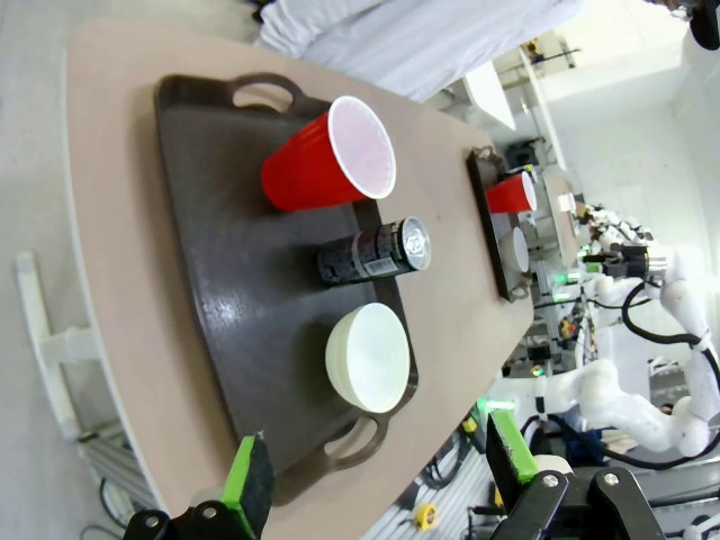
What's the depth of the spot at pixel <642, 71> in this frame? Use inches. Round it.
115
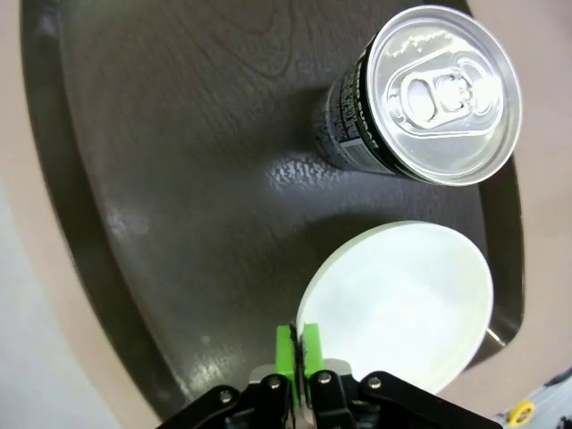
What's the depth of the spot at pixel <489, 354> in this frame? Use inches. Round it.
8
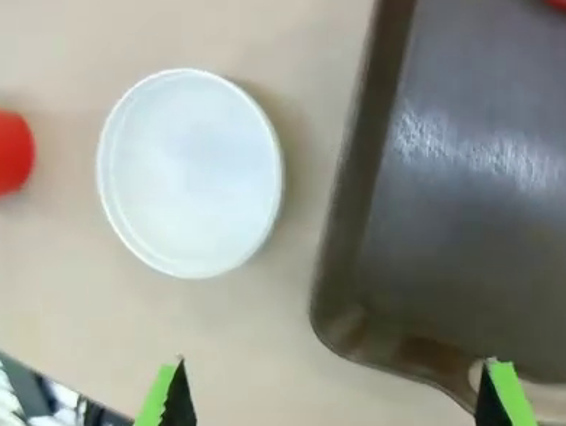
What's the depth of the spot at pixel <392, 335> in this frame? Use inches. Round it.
12
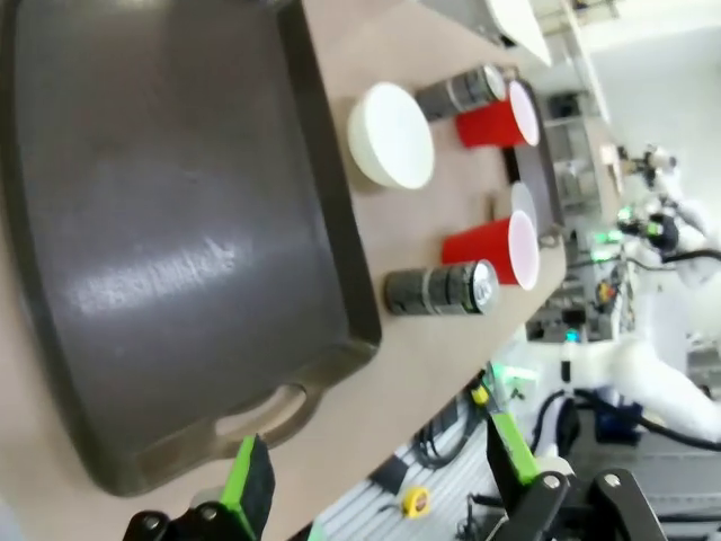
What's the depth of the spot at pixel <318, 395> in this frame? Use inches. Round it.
13
